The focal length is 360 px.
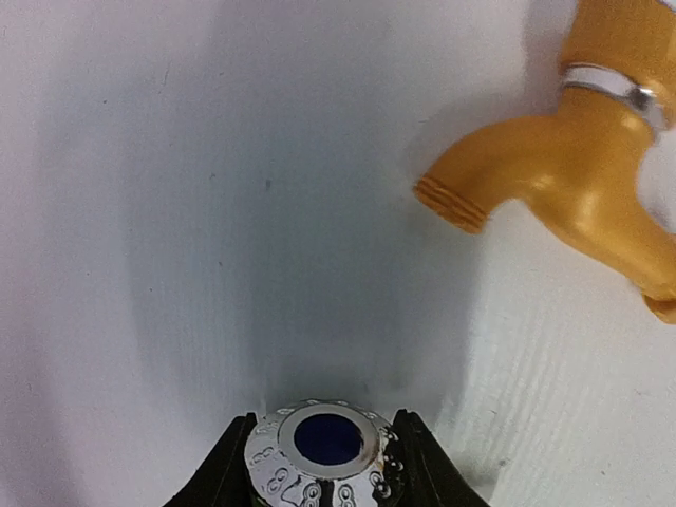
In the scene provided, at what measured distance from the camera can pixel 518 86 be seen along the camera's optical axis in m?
0.085

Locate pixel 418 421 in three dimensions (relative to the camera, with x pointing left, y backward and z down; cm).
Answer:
(-2.4, -8.6, 4.6)

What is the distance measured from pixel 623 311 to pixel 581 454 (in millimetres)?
61

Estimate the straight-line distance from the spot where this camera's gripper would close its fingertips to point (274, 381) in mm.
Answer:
23

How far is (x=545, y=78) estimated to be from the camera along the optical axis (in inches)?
3.31

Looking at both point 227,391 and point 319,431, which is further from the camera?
point 227,391

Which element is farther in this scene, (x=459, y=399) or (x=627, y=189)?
(x=459, y=399)

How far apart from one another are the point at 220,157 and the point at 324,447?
79 mm

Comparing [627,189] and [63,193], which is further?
[63,193]

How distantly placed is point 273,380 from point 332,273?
0.128 ft

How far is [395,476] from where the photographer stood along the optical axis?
69 mm

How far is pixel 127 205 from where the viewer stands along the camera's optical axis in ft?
0.330

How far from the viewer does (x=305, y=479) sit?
0.214ft

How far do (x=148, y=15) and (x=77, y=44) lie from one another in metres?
0.032

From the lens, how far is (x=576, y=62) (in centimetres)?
6.5

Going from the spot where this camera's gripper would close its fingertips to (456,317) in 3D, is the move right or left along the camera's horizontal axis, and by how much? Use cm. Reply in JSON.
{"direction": "right", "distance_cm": 3.6}

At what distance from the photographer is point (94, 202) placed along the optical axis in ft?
0.333

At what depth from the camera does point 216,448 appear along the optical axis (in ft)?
0.240

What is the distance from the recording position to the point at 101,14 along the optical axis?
92 mm

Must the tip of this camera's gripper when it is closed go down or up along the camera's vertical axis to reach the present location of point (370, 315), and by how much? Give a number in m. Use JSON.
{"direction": "up", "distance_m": 0.033}

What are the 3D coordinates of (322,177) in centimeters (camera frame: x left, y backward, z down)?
(0.2, -9.4, -1.8)

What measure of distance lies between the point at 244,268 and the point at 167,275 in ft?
0.085

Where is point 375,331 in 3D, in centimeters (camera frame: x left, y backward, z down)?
(-1.3, -9.9, 2.4)

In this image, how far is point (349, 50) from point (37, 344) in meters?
0.163

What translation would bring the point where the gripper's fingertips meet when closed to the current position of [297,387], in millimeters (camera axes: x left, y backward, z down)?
(10, -10, -9)
